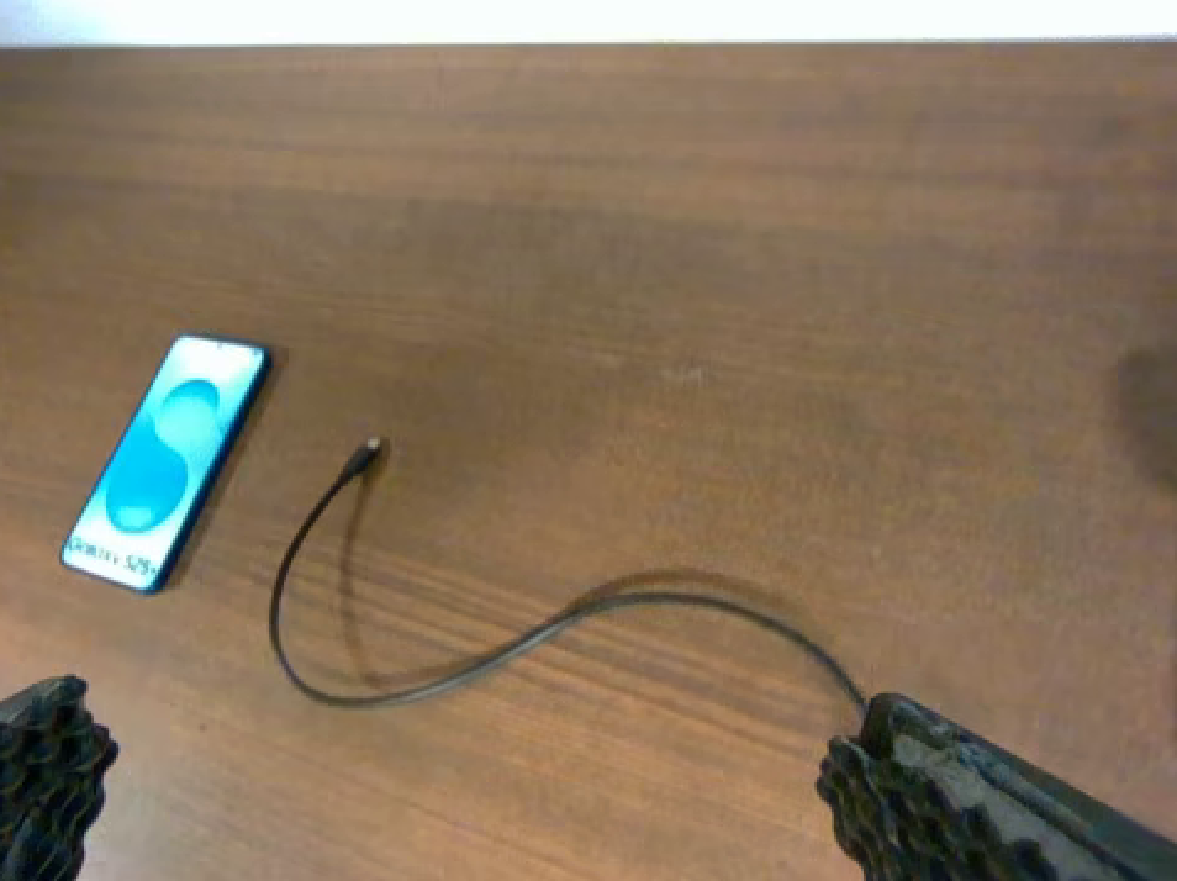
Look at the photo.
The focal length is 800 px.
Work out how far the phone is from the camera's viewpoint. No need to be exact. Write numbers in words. Four hundred sixty-two millimetres.
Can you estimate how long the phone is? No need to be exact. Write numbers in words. One hundred fifty-five millimetres.
